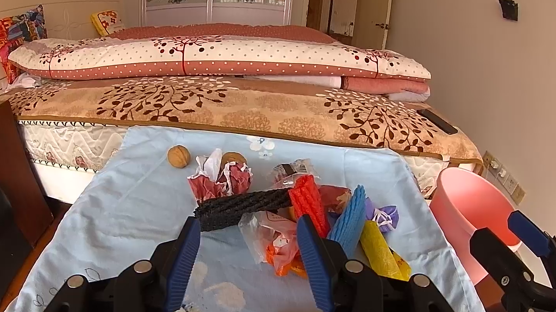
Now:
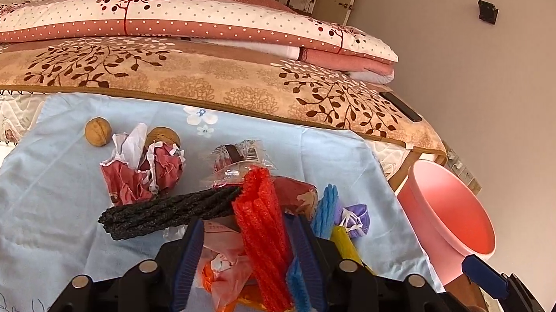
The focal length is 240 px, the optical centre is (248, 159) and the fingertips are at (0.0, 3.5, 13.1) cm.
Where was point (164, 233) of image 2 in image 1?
[239, 223]
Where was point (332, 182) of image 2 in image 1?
[362, 185]
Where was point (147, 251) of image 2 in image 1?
[226, 240]
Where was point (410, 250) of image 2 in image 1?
[436, 243]
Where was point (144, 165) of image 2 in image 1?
[221, 178]
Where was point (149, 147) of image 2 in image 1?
[225, 165]
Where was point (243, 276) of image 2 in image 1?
[293, 250]
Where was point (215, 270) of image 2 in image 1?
[276, 246]
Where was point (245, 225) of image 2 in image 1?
[295, 216]
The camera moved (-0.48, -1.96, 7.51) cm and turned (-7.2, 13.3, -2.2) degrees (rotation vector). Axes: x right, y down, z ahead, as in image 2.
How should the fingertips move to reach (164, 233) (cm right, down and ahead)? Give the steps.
Match in image 1: (239, 223)
Lens distortion: too large to triangulate
Depth ≈ 17.6 cm
Right of the camera ≈ -6.6 cm
Down from the camera ≈ 5.9 cm
Offset = (right, down, depth) - fingertips = (-6.6, 5.9, 17.6) - (0.0, 3.5, 13.1) = (-6.6, 2.4, 4.5) cm
Would the fingertips close on that exact spot? no
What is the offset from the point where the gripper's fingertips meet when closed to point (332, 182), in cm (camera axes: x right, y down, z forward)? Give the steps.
Match in image 1: (362, 185)
Lens distortion: too large to triangulate
Depth ≈ 29.7 cm
Right of the camera ≈ 10.9 cm
Down from the camera ≈ 3.0 cm
Offset = (right, down, depth) - fingertips = (10.9, 3.0, 29.7) - (0.0, 3.5, 13.1) = (10.9, -0.5, 16.6) cm
Would the fingertips close on that exact spot? no
